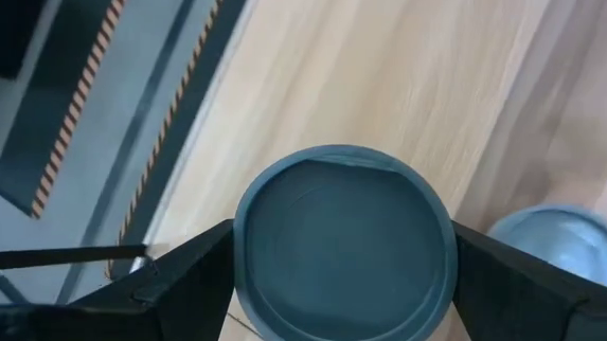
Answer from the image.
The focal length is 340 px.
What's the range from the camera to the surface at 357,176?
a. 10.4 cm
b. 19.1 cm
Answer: a
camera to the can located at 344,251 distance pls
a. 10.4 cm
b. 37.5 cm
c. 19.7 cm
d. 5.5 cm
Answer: a
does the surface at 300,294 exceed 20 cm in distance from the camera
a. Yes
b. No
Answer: b
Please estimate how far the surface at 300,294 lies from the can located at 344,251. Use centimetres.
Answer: 1.9 cm
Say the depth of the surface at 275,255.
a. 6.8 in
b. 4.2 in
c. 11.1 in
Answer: b
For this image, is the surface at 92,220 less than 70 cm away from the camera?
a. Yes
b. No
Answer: b
